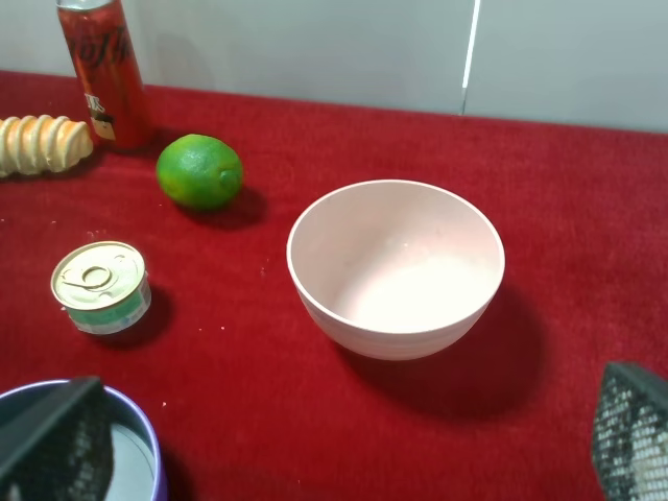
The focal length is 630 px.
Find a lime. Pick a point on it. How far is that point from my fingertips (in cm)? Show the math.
Where the fingertips would meet: at (349, 410), depth ≈ 12.0 cm
Lime: at (200, 171), depth ≈ 52.7 cm
Ahead = object depth − fingertip depth = 52.7 − 12.0 = 40.7 cm
Right of the fingertips ≈ -11.4 cm
Down from the fingertips ≈ -9.7 cm
Total distance = √(ahead² + right² + down²) = √(40.7² + (-11.4)² + (-9.7)²) = 43.4 cm
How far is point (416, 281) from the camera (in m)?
0.494
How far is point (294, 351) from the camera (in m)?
0.461
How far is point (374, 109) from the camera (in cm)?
68.7
